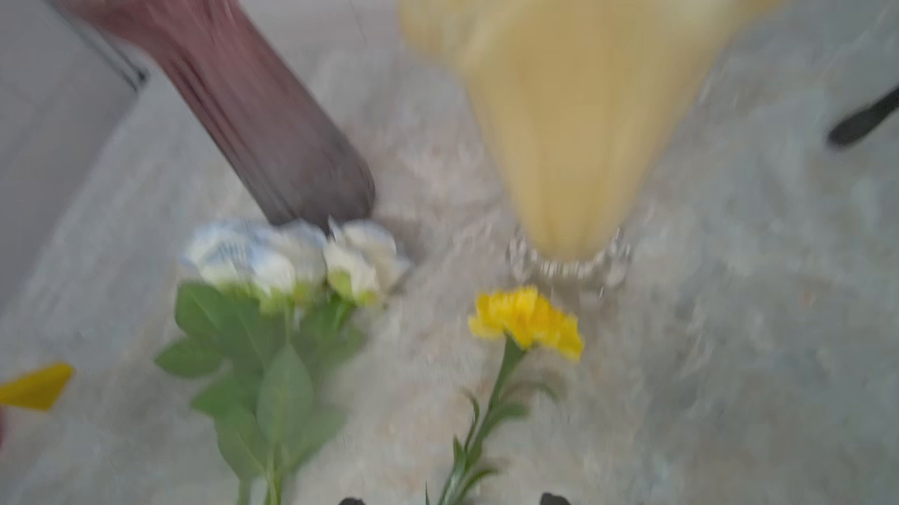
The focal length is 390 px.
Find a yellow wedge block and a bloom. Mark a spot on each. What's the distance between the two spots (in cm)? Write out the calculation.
Yellow wedge block: at (35, 390), depth: about 38.4 cm
Bloom: at (519, 314), depth: about 27.9 cm
Offset in the image plane: about 46.1 cm
Depth offset = 38.4 - 27.9 = 10.5 cm
Distance = sqrt(offset in the image plane^2 + depth offset^2) = sqrt(46.1^2 + 10.5^2) = 47.3 cm
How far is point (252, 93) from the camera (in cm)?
28.1
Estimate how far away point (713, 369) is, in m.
0.263
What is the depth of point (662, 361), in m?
0.272
